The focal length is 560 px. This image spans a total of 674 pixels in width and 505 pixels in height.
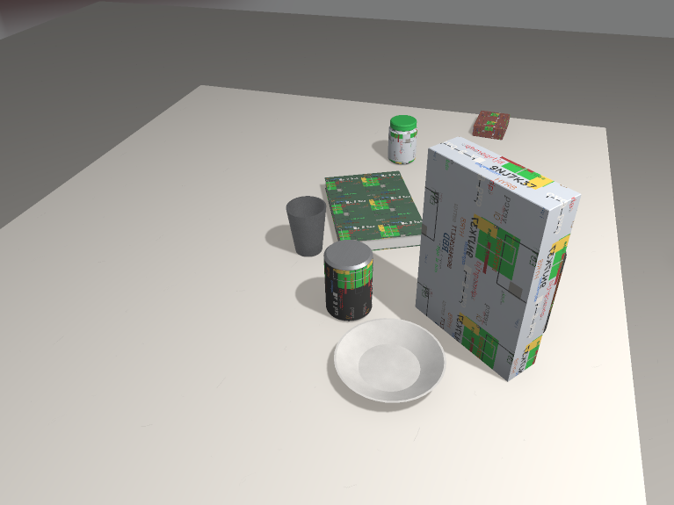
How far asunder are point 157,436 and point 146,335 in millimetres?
191

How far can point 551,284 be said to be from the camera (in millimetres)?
706

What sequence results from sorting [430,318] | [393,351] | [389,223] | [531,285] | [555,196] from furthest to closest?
[389,223] → [430,318] → [393,351] → [531,285] → [555,196]

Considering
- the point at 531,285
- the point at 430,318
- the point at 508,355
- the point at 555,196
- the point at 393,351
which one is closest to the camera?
the point at 555,196

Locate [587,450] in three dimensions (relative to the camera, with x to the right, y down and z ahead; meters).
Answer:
(0.307, 0.243, 0.692)

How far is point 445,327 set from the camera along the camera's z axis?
852mm

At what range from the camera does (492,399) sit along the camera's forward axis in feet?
2.484

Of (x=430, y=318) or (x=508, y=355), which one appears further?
(x=430, y=318)

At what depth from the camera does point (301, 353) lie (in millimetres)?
830

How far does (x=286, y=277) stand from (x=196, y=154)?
52.9cm

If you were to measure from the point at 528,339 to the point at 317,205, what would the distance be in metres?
0.435

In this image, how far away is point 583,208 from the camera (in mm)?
1119

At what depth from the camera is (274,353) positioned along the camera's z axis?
32.72 inches

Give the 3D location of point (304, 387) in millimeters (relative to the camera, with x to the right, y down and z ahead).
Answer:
(-45, 187, 779)

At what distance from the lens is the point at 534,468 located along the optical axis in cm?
67.5

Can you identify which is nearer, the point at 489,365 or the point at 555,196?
the point at 555,196

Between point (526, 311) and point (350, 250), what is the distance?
270mm

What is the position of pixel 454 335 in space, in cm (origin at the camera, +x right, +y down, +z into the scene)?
(17.6, 12.5, 84.2)

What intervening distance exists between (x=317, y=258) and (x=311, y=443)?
1.238 feet

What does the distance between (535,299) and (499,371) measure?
0.139 metres

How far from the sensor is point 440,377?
758 millimetres

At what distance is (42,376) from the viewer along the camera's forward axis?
0.806 m

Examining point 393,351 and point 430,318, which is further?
point 430,318
